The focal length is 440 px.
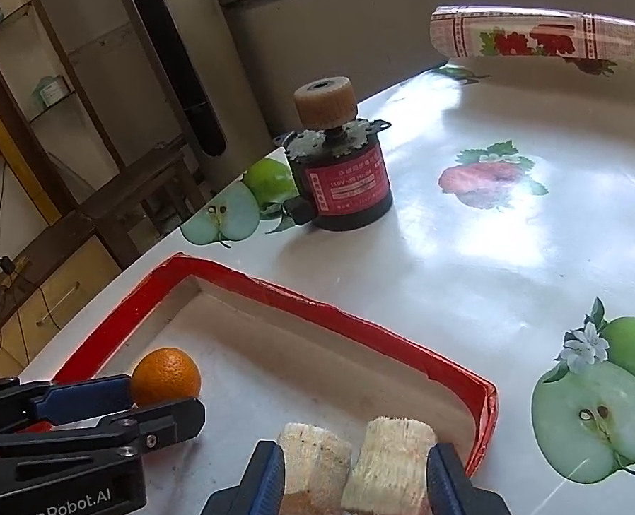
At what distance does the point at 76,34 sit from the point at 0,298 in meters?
1.166

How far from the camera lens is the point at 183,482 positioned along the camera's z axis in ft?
0.554

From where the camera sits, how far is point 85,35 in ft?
5.139

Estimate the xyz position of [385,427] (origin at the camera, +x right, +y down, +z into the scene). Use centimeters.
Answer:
(2.3, 5.8, 13.9)

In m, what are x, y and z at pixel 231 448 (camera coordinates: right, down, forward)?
(-0.039, 0.083, 0.176)

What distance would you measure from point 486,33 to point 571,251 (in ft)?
0.819

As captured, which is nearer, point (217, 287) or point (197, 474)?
point (197, 474)

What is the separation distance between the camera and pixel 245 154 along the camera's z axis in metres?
1.933

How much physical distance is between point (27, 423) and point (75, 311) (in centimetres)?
160.0

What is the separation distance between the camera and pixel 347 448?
15.1 centimetres

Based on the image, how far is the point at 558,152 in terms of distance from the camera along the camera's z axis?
0.283m

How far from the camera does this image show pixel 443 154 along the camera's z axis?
318 mm

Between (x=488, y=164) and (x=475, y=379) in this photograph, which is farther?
(x=488, y=164)

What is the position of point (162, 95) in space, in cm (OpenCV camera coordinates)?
(-72.2, -78.3, 185.3)

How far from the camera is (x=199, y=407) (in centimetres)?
17.9

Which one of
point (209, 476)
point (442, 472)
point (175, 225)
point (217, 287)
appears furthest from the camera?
point (175, 225)

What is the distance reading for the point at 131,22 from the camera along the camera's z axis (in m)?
1.511

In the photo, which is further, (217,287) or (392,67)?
(392,67)

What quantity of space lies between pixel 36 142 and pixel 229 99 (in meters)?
0.855

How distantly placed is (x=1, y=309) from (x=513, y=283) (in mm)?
1787

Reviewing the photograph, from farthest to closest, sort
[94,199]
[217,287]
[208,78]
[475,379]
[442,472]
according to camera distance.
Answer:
[208,78] → [94,199] → [217,287] → [475,379] → [442,472]

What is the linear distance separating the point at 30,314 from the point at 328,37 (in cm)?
153.0

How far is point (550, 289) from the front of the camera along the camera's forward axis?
0.634ft
